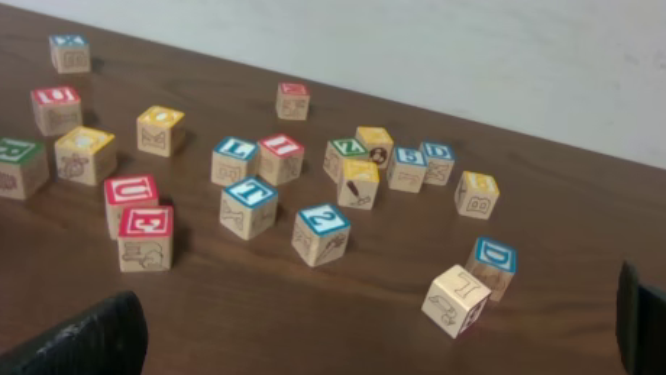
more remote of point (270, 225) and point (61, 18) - Point (61, 18).
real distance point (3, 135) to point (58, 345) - 409 millimetres.
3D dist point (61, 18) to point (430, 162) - 519 millimetres.
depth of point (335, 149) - 425 millimetres.
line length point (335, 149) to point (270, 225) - 98 millimetres.
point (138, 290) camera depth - 304 millimetres.
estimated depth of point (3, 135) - 408 millimetres.
